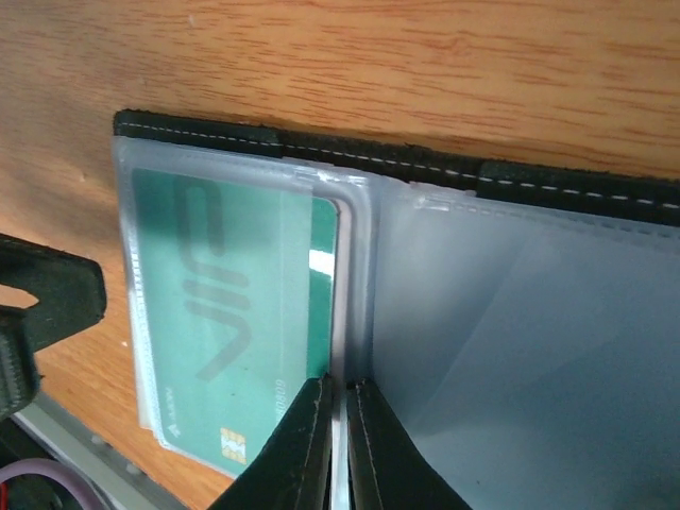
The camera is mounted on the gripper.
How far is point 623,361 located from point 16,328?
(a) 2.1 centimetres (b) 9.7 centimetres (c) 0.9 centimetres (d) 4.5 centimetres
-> b
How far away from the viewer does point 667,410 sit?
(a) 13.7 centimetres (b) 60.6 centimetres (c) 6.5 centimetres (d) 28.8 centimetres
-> c
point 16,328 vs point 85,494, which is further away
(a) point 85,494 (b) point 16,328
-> a
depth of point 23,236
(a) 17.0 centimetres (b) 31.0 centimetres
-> a
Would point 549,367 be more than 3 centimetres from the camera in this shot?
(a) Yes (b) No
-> a
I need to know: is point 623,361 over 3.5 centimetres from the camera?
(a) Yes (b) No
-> a
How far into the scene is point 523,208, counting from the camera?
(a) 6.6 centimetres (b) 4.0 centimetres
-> a
